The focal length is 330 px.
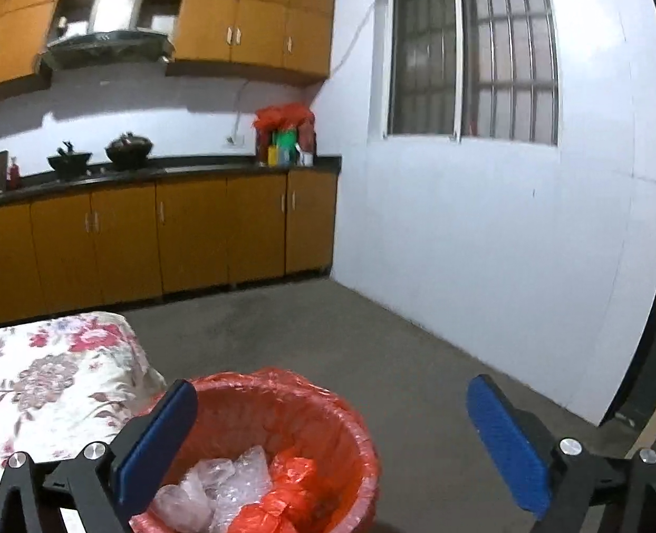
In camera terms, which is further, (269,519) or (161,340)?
(161,340)

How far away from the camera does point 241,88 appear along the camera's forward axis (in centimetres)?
215.0

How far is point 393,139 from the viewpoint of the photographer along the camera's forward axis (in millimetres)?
1715

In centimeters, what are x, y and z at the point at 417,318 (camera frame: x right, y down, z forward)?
(48.8, 28.2, 171.7)

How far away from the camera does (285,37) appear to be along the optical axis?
184.2 centimetres

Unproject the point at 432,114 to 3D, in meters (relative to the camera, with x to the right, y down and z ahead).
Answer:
(0.606, -0.904, 1.704)

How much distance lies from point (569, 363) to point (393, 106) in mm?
1723

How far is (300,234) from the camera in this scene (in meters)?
2.145

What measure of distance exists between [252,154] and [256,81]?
59.3 cm

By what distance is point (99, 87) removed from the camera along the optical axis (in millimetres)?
1566

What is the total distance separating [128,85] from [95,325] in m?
2.043

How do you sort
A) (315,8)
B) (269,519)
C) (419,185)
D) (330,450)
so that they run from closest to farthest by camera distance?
(269,519) < (330,450) < (419,185) < (315,8)

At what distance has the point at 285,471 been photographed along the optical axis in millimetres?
330

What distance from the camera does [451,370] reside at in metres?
1.308

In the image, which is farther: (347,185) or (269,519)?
(347,185)

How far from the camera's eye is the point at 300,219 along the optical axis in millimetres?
2110

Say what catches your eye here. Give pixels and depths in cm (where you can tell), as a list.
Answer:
- barred window (471,50)
- crumpled red plastic bag (278,509): 26.2 cm
- crumpled clear plastic wrap (223,487)

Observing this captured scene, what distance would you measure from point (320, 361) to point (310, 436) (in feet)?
3.188
